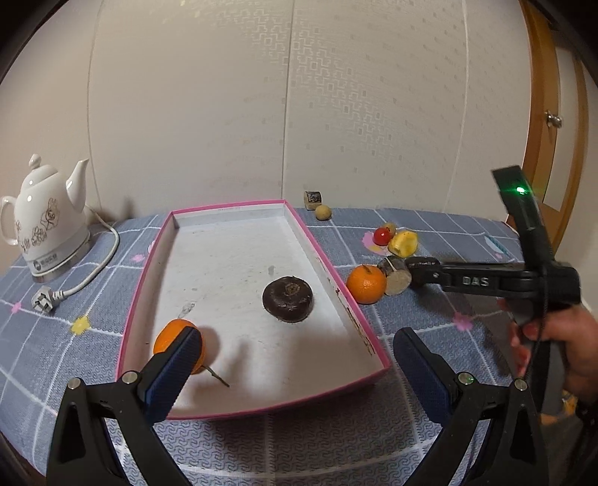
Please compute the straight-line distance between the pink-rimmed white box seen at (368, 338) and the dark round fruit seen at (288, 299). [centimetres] 7.3cm
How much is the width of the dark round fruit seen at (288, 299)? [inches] 1.7in
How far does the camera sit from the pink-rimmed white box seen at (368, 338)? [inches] 6.3in
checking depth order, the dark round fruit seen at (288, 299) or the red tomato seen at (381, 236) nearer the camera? the dark round fruit
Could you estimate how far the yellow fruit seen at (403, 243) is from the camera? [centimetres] 29.5cm
